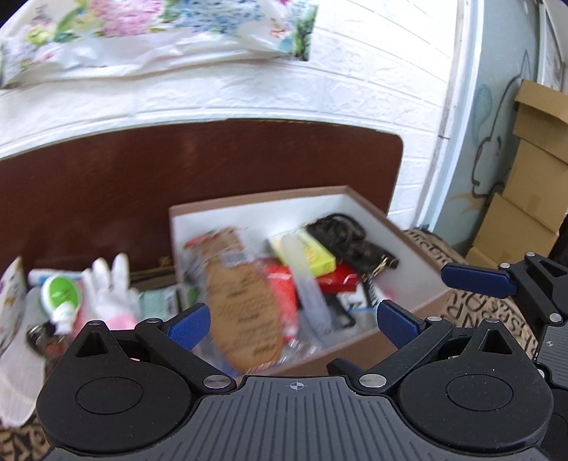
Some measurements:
> Is the brown snack bag seen at (241,301) less than 30 inches out from the lens?
yep
> If I'm looking through this camera, how far away is the white glove seen at (110,284)? Reply in plain English.
Around 12 inches.
> Judging from the image, how far is the brown cardboard box seen at (401,234) from the white glove seen at (110,284)? Reply in plain English.
approx 16 inches
> How far does the camera sit from the dark wood board seen at (213,170)? Reply in plain English.
It's roughly 14 inches from the lens.
> How far into the scene is the brown cardboard box seen at (401,234), counting from the camera? Reply in plain English.
Approximately 14 inches.
> Depth reading at the spot at pixel (265,48)? Reply in plain English.
11 inches from the camera.
> How far does the camera sit from the yellow-green carton seen at (309,252)? Reply in plain English.
15 inches.
> Taking the red pack seen at (337,280) as the reference, how far behind it is the dark strap seen at (344,234) in depth? Reply in plain English.
2 inches behind.
